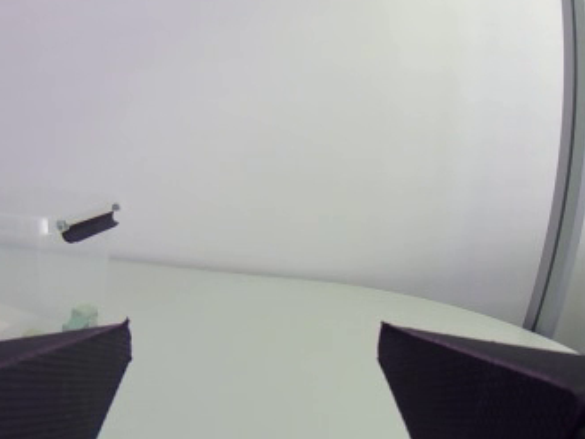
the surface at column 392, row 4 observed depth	744 mm.
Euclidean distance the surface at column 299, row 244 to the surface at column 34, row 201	508 mm.
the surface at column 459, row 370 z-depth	76 mm.
